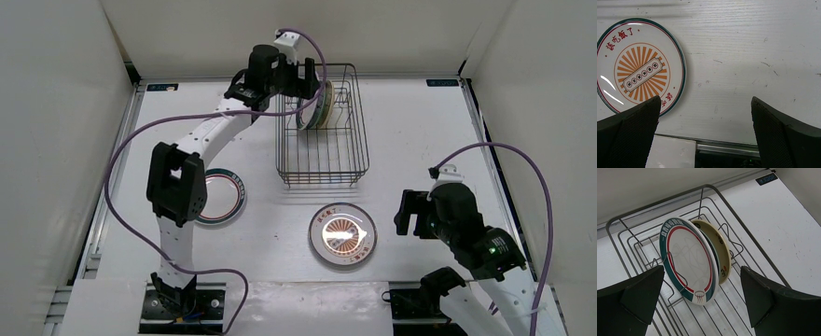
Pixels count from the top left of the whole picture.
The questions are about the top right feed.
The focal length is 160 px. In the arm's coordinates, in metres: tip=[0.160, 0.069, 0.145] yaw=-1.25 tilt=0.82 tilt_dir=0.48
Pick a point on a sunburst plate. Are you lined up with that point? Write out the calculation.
Sunburst plate: pixel (639, 68)
Going straight down, the gripper lands at: (722, 85)
Error right in the image ~ -0.151 m
Error up in the image ~ 0.026 m
Image right, in the arm's axes = (cos(yaw), sin(yaw)) = (cos(-1.25), sin(-1.25)) = (0.315, -0.949)
Image up, in the arm's axes = (-sin(yaw), cos(yaw)) = (0.949, 0.315)
Move = error right * image right + error up * image up = -0.151 * (0.315, -0.949) + 0.026 * (0.949, 0.315) = (-0.023, 0.151) m
Goal = tip + move = (0.160, 0.069) + (-0.023, 0.151) = (0.137, 0.220) m
Distance to move = sqrt((-0.023)**2 + 0.151**2) = 0.153 m
Lined up (within 0.02 m)? 0.153 >= 0.02, so no
